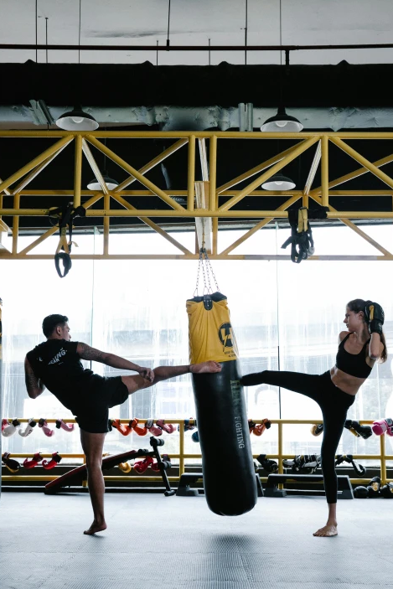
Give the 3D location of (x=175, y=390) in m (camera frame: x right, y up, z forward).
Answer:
(-0.34, -1.54, 9.85)

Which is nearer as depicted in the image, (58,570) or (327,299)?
(58,570)

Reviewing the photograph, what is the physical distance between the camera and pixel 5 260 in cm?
1006

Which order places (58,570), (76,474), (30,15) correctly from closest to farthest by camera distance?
(58,570) < (30,15) < (76,474)

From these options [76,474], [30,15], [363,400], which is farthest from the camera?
[363,400]

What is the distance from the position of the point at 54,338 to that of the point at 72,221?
1177 millimetres

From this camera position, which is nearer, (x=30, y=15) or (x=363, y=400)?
(x=30, y=15)

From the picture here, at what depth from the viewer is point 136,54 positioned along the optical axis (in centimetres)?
737

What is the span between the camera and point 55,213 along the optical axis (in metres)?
5.67

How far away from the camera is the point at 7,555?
428 centimetres

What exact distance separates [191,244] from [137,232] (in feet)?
3.00

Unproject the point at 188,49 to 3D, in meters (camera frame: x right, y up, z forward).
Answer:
(-0.08, 2.42, 6.07)

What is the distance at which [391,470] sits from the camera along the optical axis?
374 inches

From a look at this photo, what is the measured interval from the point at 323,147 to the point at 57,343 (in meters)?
2.97

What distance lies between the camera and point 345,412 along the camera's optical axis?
5.13 m

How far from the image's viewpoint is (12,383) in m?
9.83

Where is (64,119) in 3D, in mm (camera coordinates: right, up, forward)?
(-1151, 1532, 5373)

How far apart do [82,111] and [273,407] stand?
5932mm

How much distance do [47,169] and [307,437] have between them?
5779 mm

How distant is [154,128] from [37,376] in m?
5.20

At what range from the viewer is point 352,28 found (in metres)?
6.72

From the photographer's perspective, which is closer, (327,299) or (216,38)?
(216,38)

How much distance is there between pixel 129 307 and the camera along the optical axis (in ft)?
32.4
